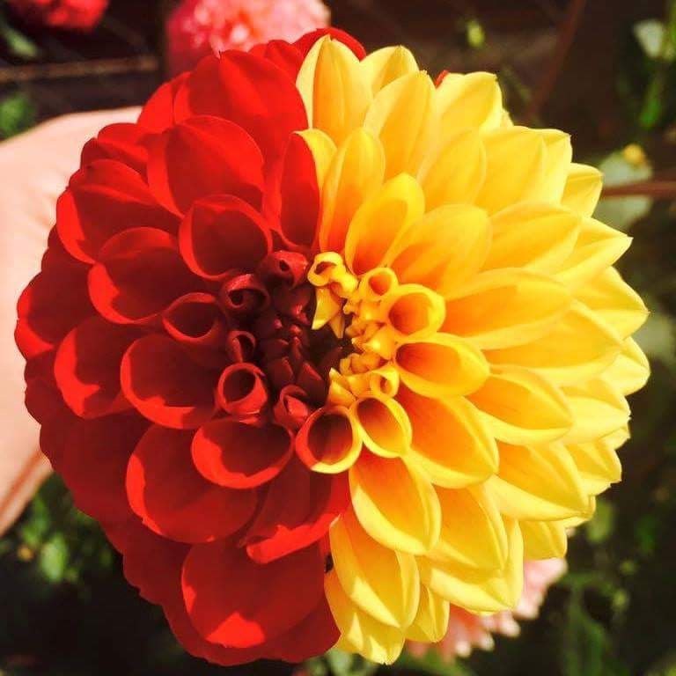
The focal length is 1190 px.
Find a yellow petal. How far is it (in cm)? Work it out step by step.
Location: (567, 348)
Edge pixels: (491, 362), (620, 339)
Span in the image = sqrt((620 - 491)**2 + (362 - 339)**2) = 131 px
Real span ~ 2.5 cm
Distance from the camera = focal length * real span / span in the image = 1190 * 2.5 / 131 = 22.7 cm
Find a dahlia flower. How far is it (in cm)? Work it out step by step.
Location: (329, 348)
Edge pixels: (307, 35), (351, 647)
Span in the image = sqrt((351 - 307)**2 + (647 - 35)**2) = 614 px
Real span ~ 12.0 cm
Distance from the camera = focal length * real span / span in the image = 1190 * 12.0 / 614 = 23.3 cm
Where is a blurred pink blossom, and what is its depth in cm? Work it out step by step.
Location: (499, 622)
Edge pixels: (415, 656), (564, 569)
Span in the image = sqrt((564 - 415)**2 + (656 - 569)**2) = 173 px
Real span ~ 5.3 cm
Distance from the camera = focal length * real span / span in the image = 1190 * 5.3 / 173 = 36.5 cm
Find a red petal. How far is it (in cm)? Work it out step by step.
Location: (249, 593)
Edge pixels: (184, 597), (323, 588)
Span in the image = sqrt((323 - 184)**2 + (597 - 588)**2) = 139 px
Real span ~ 2.7 cm
Distance from the camera = focal length * real span / span in the image = 1190 * 2.7 / 139 = 23.1 cm
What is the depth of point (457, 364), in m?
0.227
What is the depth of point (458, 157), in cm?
22.9
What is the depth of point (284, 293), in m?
0.233
